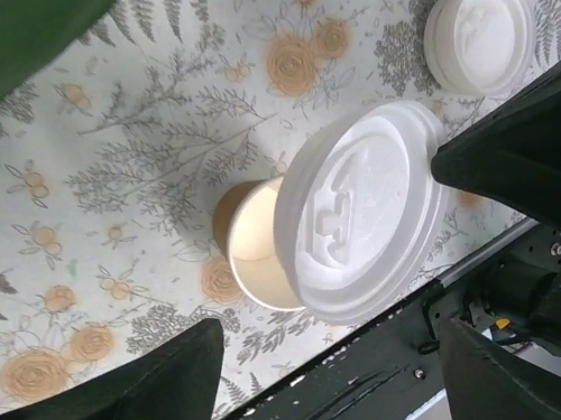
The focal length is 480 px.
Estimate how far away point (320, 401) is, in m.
0.45
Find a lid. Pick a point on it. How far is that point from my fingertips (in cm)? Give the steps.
Where the fingertips would meet: at (332, 321), depth ≈ 14.9 cm
Lid: at (362, 198), depth ≈ 19.9 cm
Forward = object depth - fingertip depth = 19.9 - 14.9 = 5.0 cm
Right of the fingertips ≈ 1.2 cm
Down from the fingertips ≈ -4.4 cm
Distance = sqrt(forward^2 + right^2 + down^2) = sqrt(5.0^2 + 1.2^2 + (-4.4)^2) = 6.8 cm
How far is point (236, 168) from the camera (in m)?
0.37
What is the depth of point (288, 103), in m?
0.38
